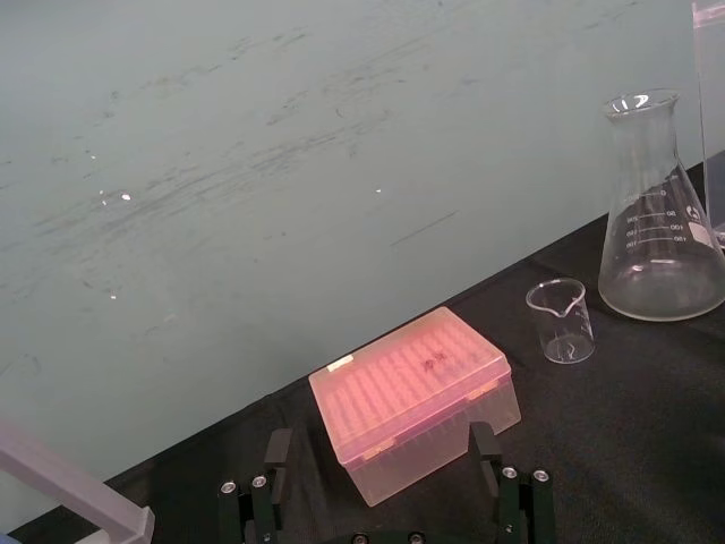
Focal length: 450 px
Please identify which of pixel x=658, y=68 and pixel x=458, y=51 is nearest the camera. pixel x=458, y=51
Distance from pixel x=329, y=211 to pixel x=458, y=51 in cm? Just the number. 28.5
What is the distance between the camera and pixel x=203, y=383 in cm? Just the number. 64.3
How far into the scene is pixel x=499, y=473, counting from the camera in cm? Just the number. 14.6
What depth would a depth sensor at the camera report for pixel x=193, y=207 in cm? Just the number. 57.2
